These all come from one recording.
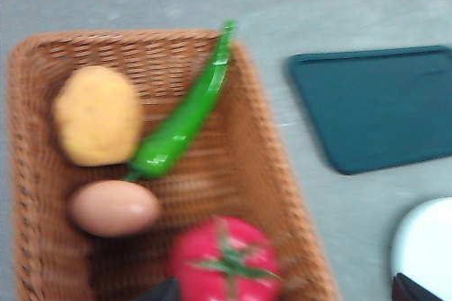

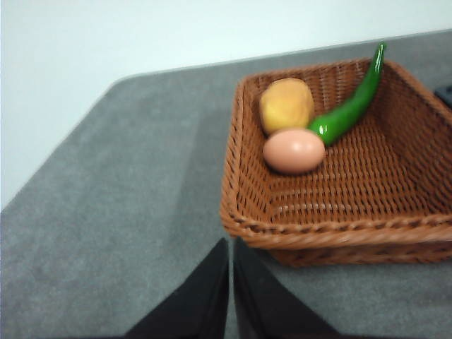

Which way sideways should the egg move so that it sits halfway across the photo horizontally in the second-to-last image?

right

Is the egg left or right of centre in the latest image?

right

